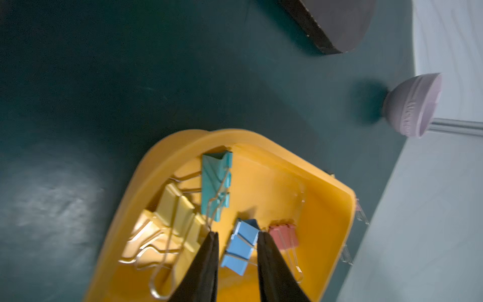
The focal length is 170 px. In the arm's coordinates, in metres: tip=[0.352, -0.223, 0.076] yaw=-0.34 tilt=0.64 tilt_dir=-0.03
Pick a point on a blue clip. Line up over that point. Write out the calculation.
Blue clip: at (215, 161)
Where the gripper would land: (198, 193)
Gap right in the image ≈ 0.013 m
Gap up in the image ≈ 0.026 m
Image right, in the arm's axes = (cos(yaw), sin(yaw)) = (cos(-0.34), sin(-0.34)) = (0.943, -0.333)
Image up, in the arm's axes = (-sin(yaw), cos(yaw)) = (0.333, 0.943)
Move = gap right × image right + gap up × image up = 0.013 × (0.943, -0.333) + 0.026 × (0.333, 0.943) = (0.021, 0.020) m
Target = tip + move = (0.352, -0.223) + (0.021, 0.020) = (0.373, -0.203) m
Length of the move = √(0.021² + 0.020²) = 0.029 m
Lined up before moving (within 0.02 m)? 0.029 ≥ 0.02, so no
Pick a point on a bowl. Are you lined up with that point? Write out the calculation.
Bowl: at (410, 105)
Where the gripper would land: (198, 193)
Gap right in the image ≈ 0.370 m
Gap up in the image ≈ 0.054 m
Image right, in the arm's axes = (cos(yaw), sin(yaw)) = (cos(-0.34), sin(-0.34)) = (0.943, -0.333)
Image up, in the arm's axes = (-sin(yaw), cos(yaw)) = (0.333, 0.943)
Move = gap right × image right + gap up × image up = 0.370 × (0.943, -0.333) + 0.054 × (0.333, 0.943) = (0.367, -0.072) m
Target = tip + move = (0.352, -0.223) + (0.367, -0.072) = (0.719, -0.295) m
Length of the move = √(0.367² + (-0.072)²) = 0.374 m
Lined up (within 0.02 m)? 0.374 ≥ 0.02, so no
